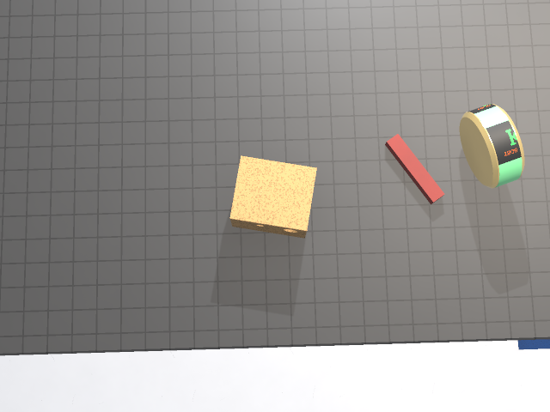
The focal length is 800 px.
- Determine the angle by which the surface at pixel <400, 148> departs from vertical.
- 90°
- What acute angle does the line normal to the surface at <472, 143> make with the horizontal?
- 0°
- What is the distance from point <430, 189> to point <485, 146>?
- 8.4 cm
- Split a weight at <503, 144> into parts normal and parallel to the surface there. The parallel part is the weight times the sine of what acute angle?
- 12°
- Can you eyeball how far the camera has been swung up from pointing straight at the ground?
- 11°
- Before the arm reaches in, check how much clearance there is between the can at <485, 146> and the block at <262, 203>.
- 16.5 cm
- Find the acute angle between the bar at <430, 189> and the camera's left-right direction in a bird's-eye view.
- 54°
